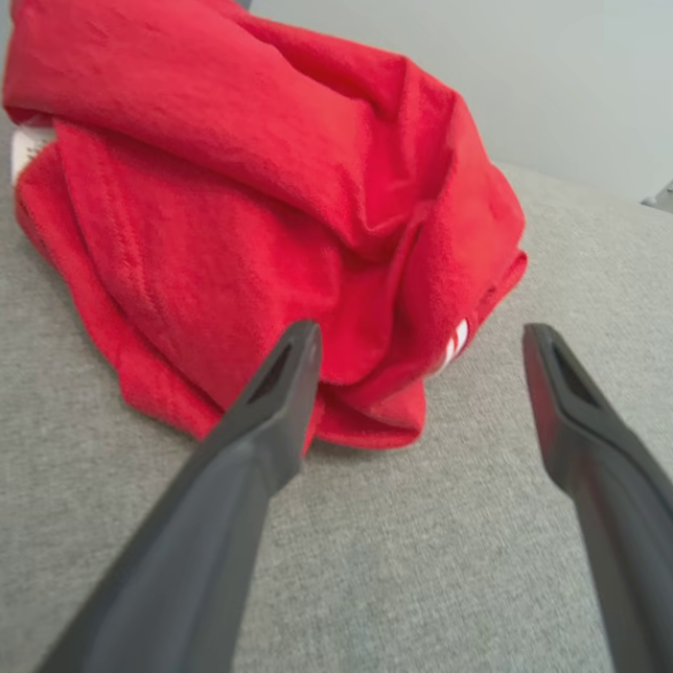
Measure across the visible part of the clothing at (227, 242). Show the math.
Physical span ≈ 15.7 cm
Edges: (163, 421), (305, 30)
Span in pixels = √((305 − 163)² + (421 − 30)²) = 416 px
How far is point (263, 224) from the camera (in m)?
0.17
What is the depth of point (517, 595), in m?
0.19
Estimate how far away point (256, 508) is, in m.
0.08
